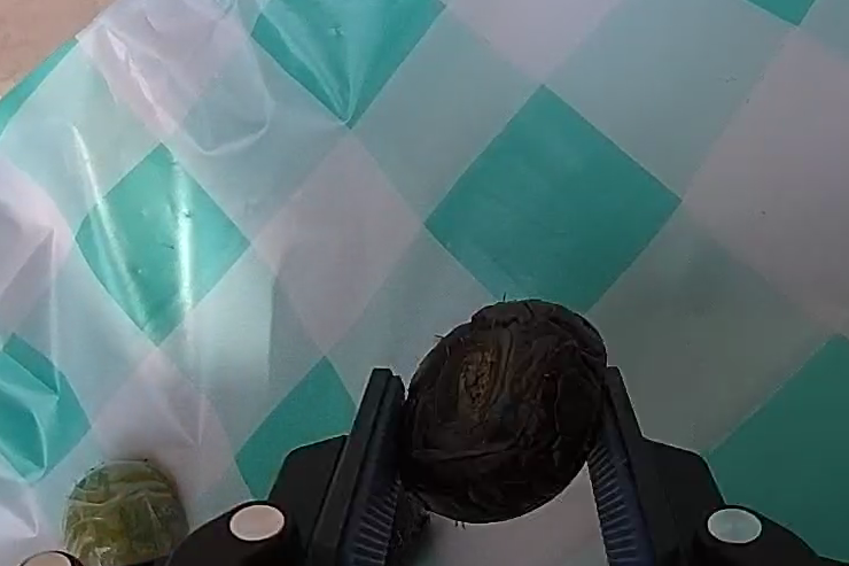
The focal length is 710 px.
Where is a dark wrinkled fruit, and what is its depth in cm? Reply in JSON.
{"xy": [504, 406], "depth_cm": 10.0}
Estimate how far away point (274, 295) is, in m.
0.244
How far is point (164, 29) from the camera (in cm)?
24.6
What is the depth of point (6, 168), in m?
0.239
